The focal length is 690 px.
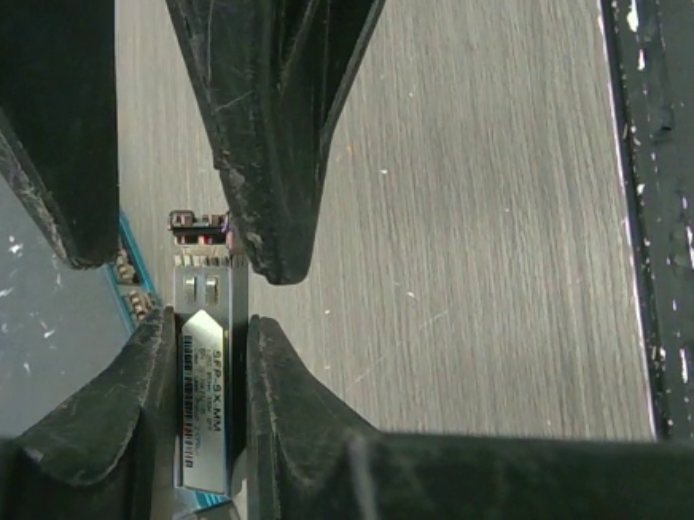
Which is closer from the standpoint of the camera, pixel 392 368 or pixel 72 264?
pixel 72 264

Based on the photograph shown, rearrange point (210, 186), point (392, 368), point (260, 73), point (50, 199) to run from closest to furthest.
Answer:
point (260, 73) → point (50, 199) → point (392, 368) → point (210, 186)

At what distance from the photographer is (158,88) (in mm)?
521

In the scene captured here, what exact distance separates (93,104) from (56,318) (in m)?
0.404

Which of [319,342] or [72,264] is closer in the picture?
[72,264]

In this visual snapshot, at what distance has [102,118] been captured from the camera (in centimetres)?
13.4

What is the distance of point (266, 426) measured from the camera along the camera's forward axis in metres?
0.083

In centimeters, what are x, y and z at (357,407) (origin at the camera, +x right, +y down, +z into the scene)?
(0.5, 9.0, 43.1)

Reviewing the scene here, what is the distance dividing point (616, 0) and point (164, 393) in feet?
1.209

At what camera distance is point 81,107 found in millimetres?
127

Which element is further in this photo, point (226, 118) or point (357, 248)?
point (357, 248)

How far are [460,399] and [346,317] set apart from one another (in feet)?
0.273

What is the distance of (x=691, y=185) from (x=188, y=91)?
13.00 inches

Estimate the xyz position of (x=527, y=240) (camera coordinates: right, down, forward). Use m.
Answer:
(0.095, -0.011, 0.396)

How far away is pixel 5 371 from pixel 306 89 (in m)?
0.490

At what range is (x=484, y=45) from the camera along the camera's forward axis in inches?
16.33

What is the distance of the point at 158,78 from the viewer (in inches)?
20.52

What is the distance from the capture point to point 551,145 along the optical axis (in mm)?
395

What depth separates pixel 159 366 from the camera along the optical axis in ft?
0.337

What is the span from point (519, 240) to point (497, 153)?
51mm

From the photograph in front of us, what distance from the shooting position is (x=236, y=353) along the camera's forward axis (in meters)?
0.133

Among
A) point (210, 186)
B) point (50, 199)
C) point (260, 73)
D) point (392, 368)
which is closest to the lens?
point (260, 73)

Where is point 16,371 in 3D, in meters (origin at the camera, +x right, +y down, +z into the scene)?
(-0.258, 0.089, 0.506)
